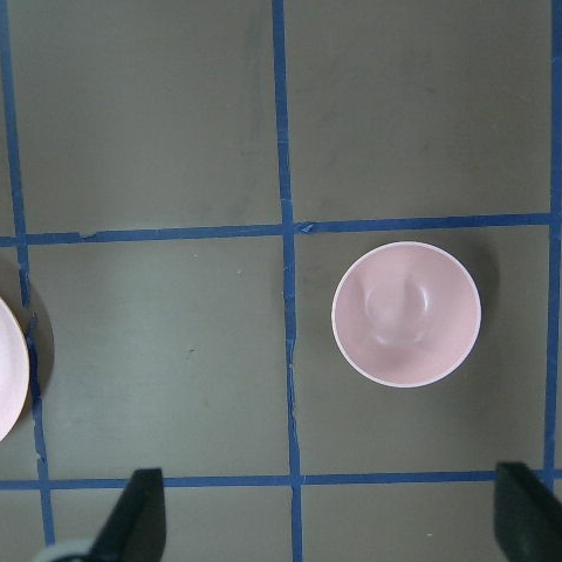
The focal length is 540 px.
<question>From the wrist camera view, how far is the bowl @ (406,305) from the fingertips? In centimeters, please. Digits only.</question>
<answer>34</answer>
